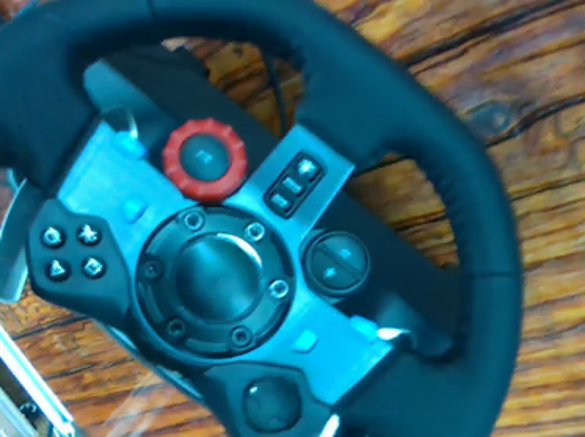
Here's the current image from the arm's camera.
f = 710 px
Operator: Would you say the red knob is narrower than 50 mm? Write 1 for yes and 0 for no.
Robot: 1
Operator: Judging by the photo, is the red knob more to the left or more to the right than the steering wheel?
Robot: Right.
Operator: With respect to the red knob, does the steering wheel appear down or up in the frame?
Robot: Up.
